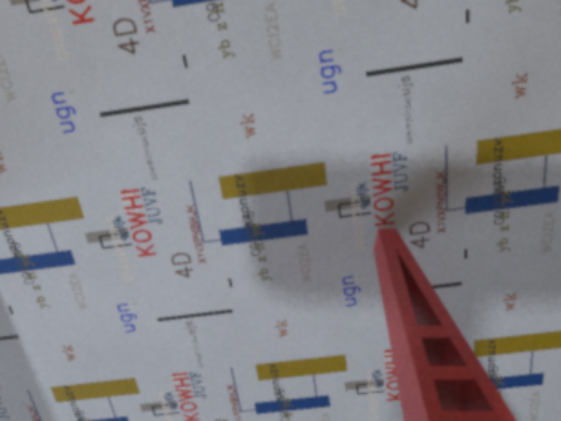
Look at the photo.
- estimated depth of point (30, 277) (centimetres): 15
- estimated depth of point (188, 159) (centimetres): 14
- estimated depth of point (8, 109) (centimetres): 13
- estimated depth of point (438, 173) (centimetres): 14
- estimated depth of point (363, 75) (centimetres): 13
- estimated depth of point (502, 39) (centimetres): 13
